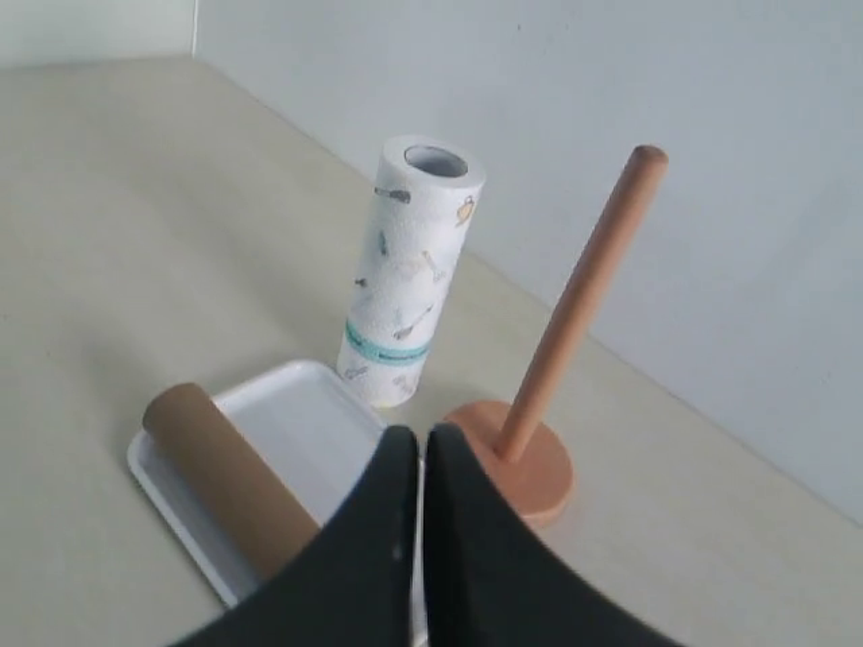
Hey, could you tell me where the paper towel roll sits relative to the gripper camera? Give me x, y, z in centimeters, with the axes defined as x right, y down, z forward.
(0.0, -8.4, 48.6)
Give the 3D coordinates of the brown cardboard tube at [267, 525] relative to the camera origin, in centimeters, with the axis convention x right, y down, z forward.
(-10.8, 15.2, 44.4)
